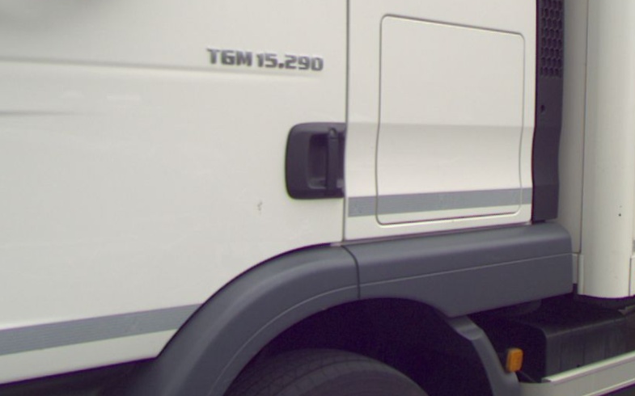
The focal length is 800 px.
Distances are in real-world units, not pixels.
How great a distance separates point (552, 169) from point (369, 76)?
0.90 m

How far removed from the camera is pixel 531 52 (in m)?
2.51

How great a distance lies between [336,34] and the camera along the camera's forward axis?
6.70ft

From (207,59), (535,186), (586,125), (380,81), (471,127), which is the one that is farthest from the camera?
(586,125)

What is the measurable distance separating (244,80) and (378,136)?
472 millimetres

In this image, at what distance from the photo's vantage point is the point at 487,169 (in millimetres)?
2398

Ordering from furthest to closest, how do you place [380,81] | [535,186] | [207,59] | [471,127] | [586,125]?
[586,125]
[535,186]
[471,127]
[380,81]
[207,59]

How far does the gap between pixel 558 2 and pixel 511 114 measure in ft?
1.47

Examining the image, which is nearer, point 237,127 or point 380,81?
point 237,127

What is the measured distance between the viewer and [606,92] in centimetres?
262

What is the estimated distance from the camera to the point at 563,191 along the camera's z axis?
2.67 meters

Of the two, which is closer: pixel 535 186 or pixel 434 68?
pixel 434 68

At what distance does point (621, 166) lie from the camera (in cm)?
263

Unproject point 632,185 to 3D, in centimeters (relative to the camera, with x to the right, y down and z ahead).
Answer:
(106, -4, 263)

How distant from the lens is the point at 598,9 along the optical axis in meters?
2.62

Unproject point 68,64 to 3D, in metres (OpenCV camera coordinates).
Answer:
(-0.48, -0.25, 1.59)

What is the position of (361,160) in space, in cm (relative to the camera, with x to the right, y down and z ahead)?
(12, -10, 212)

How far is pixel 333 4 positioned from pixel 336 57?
12 cm

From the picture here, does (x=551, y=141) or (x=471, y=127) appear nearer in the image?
(x=471, y=127)

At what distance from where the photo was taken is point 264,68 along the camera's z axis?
6.06ft

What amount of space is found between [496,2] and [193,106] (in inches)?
43.6

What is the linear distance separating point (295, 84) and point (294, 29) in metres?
0.13

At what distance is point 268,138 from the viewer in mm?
1808
